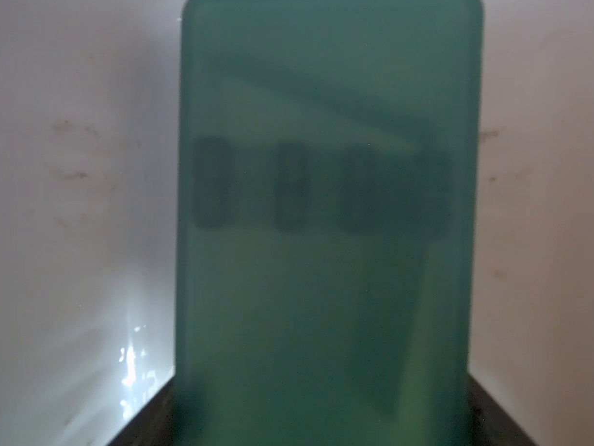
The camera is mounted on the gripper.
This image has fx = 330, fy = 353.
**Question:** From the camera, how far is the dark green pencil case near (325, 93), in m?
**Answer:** 0.069 m

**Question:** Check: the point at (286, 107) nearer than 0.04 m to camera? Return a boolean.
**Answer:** false

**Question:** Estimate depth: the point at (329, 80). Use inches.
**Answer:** 2.7 in

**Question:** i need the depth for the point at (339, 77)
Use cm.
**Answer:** 6.9 cm

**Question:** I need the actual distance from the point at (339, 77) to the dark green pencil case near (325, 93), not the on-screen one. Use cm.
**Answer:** 0.4 cm

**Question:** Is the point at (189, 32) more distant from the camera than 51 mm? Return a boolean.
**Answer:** true

